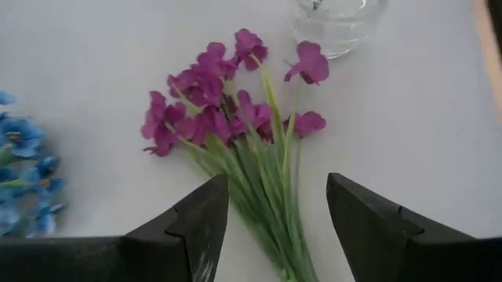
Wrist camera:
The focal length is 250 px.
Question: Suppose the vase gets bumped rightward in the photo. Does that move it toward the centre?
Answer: no

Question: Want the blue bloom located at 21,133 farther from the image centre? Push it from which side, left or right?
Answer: right

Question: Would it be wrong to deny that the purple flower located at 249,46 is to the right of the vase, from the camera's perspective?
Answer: no

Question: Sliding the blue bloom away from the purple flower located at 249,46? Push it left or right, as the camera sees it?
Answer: left

